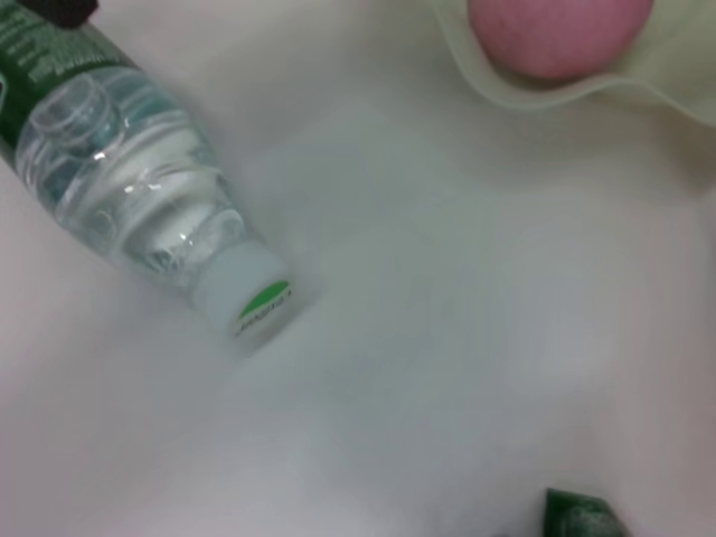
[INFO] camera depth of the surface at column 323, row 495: 22 cm
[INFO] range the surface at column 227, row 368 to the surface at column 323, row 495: 6 cm
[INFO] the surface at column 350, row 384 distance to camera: 24 cm
